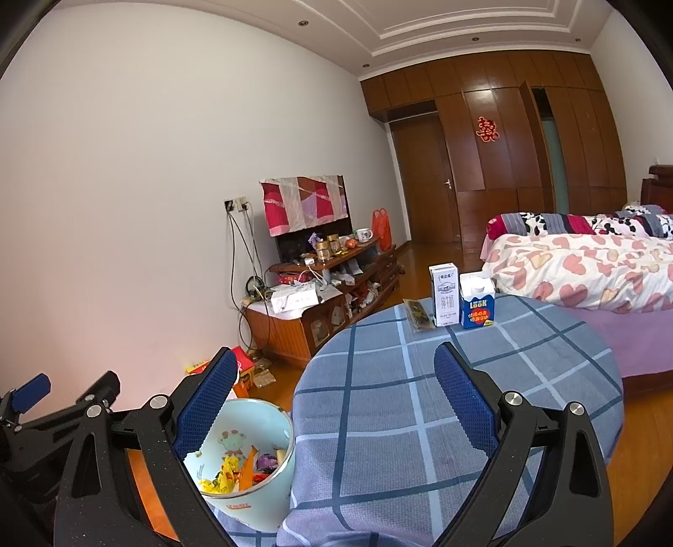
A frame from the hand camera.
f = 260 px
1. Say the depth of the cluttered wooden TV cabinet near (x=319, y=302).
roughly 1334 mm
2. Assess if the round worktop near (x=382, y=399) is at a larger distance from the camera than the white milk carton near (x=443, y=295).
no
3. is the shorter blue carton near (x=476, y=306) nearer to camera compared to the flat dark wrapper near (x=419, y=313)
yes
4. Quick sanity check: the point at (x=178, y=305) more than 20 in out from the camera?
yes
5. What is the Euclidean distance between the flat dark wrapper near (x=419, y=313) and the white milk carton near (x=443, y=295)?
roughly 90 mm
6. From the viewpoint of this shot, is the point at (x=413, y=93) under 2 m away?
no
